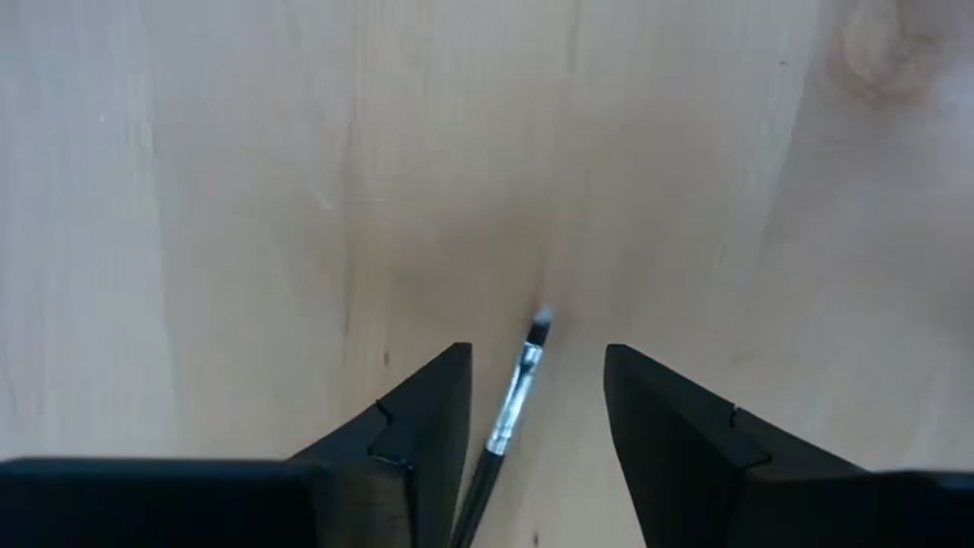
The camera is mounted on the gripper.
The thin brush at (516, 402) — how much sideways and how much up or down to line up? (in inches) left by 0.2 inches; down by 0.6 inches
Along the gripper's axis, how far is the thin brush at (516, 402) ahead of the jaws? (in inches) ~0.4 inches
